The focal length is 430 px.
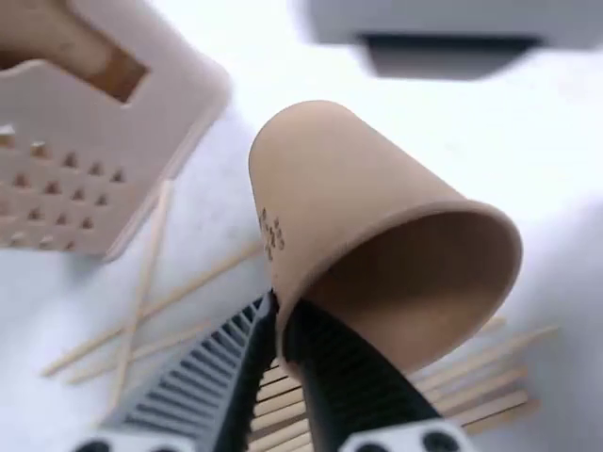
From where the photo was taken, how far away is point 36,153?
0.190 m

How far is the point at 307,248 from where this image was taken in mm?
114

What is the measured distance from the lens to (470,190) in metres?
0.192

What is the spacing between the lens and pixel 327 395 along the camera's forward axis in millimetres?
95

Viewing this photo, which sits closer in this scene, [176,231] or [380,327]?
[380,327]

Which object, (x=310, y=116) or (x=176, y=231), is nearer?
(x=310, y=116)

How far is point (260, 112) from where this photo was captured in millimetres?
216

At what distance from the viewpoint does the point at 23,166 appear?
0.617 ft

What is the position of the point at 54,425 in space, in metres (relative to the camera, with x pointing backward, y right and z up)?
(-0.243, -0.135, -0.116)

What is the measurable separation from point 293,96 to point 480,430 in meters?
0.175

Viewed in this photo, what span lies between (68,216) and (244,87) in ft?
0.375

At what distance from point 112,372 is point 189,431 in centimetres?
17.1

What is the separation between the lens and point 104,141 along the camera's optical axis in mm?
220

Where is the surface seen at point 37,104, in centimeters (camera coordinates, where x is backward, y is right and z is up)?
(-17.6, -10.5, 4.8)

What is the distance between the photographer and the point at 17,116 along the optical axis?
0.565ft

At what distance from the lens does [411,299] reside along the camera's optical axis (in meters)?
0.167

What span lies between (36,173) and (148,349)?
103 millimetres

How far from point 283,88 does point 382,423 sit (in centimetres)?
16.8

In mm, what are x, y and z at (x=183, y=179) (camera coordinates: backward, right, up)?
(-224, -57, 22)

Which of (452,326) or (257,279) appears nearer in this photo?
(452,326)

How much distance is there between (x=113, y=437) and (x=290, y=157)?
0.096 m
